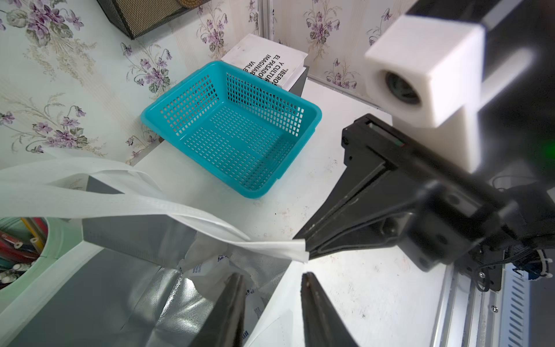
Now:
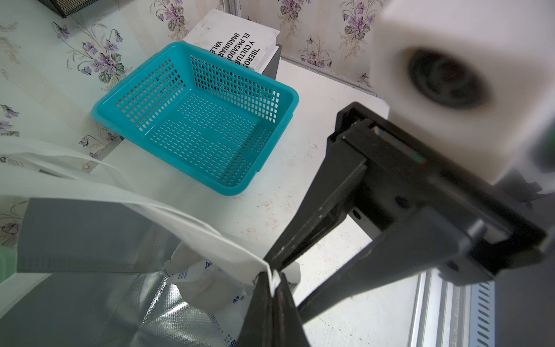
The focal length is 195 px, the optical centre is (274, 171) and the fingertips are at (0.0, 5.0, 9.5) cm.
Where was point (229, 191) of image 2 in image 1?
[250, 194]
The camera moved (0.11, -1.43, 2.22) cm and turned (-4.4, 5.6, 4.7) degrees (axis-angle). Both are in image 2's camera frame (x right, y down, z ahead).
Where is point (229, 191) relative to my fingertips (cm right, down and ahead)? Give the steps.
In image 1: (250, 194)
Lens distortion: small
With the camera's turn undone = (250, 194) rotated by (4.4, -5.6, -4.7) degrees = (232, 182)
Shift in y = 182 − 191 = -9 px, too small to triangulate
Estimated depth ≈ 31.1 cm
Right of the camera ≈ -7.2 cm
Down from the camera ≈ 3.0 cm
Offset = (right, down, depth) − fingertips = (-7.2, 3.0, 31.1) − (0.0, 5.0, 9.5) = (-7.2, -2.0, 21.6) cm
Between the fingers? no
